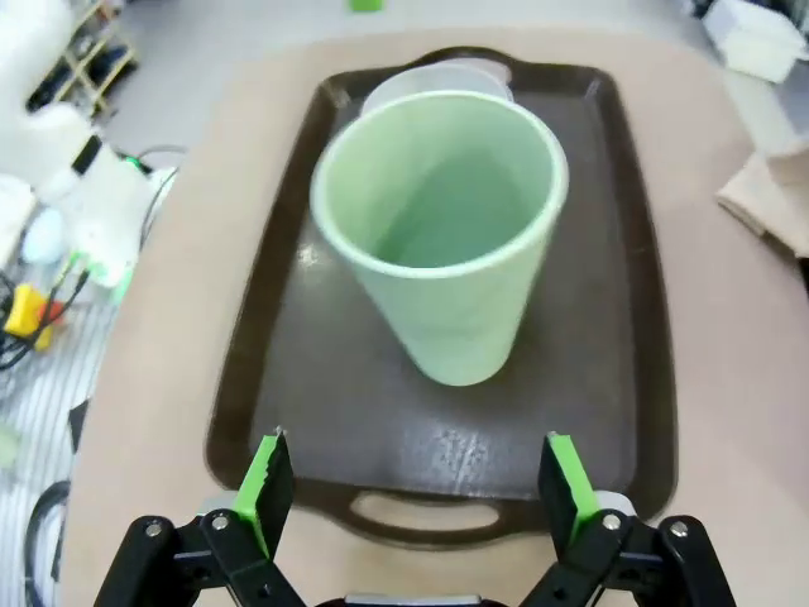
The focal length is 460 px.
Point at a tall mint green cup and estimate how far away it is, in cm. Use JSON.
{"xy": [439, 192], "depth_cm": 21.7}
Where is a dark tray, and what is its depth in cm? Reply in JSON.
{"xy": [319, 372], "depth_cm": 30.0}
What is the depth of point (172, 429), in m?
0.31
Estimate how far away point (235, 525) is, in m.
0.09
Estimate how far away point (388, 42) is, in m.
0.47
